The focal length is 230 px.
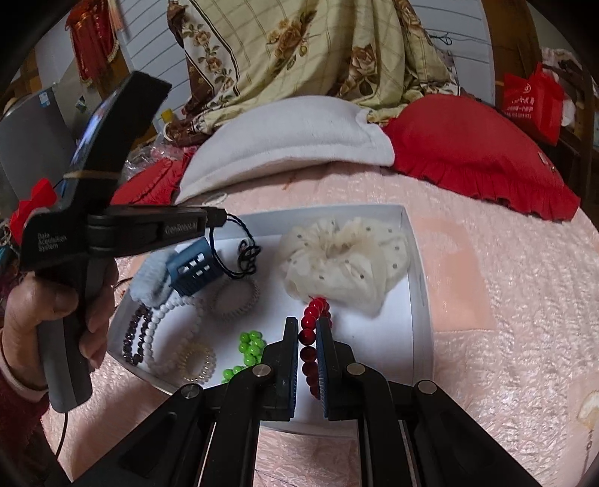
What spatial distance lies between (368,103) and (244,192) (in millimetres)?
627

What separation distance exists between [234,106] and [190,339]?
2.768ft

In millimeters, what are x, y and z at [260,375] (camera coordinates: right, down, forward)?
(-15, 40, 76)

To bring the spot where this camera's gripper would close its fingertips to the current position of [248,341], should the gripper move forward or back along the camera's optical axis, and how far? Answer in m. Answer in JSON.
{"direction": "forward", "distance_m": 0.059}

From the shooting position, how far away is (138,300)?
24.0cm

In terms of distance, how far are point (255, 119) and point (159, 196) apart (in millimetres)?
236

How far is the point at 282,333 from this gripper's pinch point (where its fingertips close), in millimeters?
70

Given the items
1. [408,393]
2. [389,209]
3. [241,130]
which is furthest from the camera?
[241,130]

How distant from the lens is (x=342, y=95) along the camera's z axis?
656mm

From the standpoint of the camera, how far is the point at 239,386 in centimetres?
6.9

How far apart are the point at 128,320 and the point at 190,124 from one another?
876 millimetres

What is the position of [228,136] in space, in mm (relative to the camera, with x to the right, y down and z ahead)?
(-135, -239, 362)

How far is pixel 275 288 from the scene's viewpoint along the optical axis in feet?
0.74

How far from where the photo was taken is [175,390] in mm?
165

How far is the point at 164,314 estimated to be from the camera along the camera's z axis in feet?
0.80

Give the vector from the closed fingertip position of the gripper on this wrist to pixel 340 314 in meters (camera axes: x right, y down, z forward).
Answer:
(0.032, 0.005, 0.062)

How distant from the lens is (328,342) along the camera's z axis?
0.10m

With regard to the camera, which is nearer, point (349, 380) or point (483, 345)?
point (349, 380)

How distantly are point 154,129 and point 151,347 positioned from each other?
133.9 centimetres

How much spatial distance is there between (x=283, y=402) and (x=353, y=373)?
2.7 centimetres

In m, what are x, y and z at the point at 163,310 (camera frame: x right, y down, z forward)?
(-0.168, 0.054, 0.242)

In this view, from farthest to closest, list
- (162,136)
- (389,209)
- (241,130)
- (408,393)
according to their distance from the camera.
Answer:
(162,136) → (241,130) → (389,209) → (408,393)

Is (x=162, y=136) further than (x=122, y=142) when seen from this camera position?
Yes

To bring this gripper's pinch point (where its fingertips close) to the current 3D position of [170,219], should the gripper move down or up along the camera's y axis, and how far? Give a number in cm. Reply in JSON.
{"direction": "up", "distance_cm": 6.1}

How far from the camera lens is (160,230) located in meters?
0.10

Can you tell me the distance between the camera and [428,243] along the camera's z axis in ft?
0.70

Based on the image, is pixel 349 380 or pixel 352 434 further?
pixel 352 434
